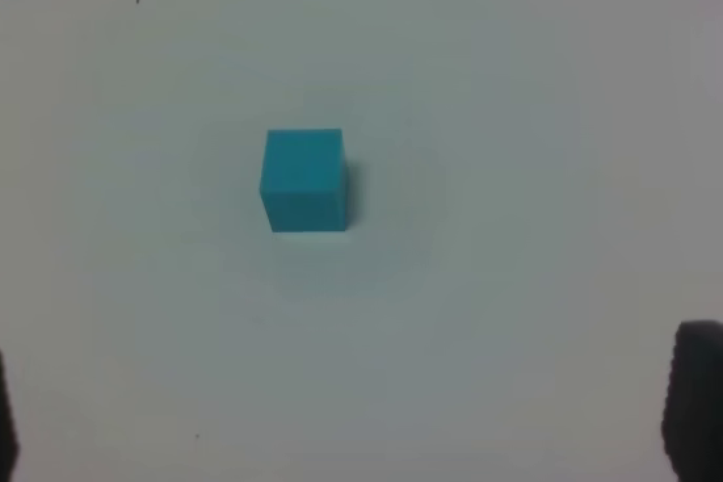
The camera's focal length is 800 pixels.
Input: How far is the cyan cube from where the picture was taken? Tell me briefly.
Output: The cyan cube lies at roughly 404 mm from the camera.
Input: What width must the gripper clear to close on the cyan cube? Tell me briefly.
Output: The true width of the cyan cube is 44 mm.
